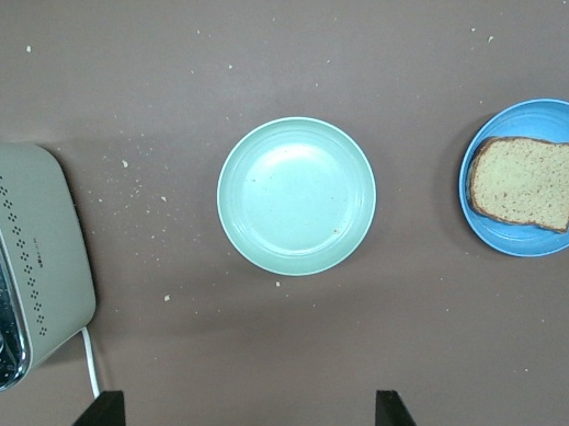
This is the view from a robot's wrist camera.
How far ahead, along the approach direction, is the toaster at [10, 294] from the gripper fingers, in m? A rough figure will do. 0.22 meters.
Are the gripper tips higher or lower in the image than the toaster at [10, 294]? Lower.
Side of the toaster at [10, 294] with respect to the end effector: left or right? Left.
